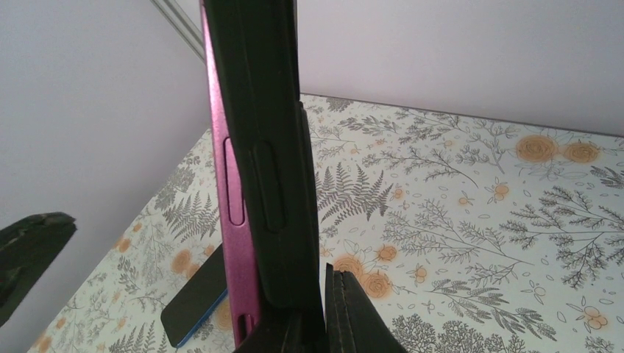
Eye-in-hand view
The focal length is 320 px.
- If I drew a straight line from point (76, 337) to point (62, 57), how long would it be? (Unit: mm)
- 476 mm
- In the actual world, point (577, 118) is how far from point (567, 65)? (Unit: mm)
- 78 mm
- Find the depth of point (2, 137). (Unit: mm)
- 508 mm
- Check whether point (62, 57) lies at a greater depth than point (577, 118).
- Yes
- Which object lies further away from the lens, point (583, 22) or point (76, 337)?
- Point (76, 337)
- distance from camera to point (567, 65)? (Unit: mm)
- 305 mm
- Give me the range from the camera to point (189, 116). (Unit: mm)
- 729 mm
